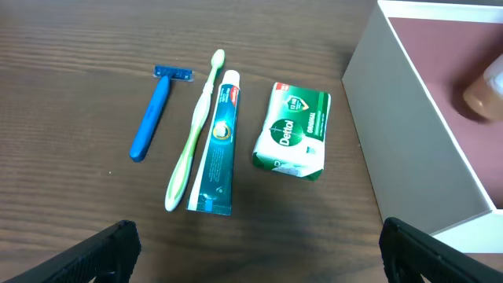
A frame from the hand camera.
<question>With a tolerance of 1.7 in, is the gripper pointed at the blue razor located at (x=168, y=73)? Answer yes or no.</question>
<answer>No.</answer>
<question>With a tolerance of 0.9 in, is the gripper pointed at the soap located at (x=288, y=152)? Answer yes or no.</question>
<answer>No.</answer>
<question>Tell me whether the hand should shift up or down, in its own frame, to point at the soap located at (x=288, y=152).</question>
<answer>Down.</answer>
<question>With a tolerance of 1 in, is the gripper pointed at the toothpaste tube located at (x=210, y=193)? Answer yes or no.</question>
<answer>No.</answer>
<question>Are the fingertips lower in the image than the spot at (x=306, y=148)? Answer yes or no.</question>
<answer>Yes.</answer>
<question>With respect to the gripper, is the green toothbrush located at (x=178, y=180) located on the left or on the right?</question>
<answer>Left.</answer>
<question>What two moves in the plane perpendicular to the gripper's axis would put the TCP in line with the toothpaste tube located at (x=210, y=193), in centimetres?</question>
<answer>3.3 cm left and 5.1 cm down.</answer>
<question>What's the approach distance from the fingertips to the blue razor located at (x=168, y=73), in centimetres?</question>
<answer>20.7 cm.</answer>
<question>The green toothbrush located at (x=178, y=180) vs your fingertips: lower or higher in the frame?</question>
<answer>Higher.</answer>
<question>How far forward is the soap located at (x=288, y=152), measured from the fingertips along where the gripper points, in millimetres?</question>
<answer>108 mm.</answer>
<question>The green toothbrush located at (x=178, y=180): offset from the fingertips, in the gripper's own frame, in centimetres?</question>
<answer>5.9 cm left, 4.5 cm down and 9.9 cm forward.</answer>
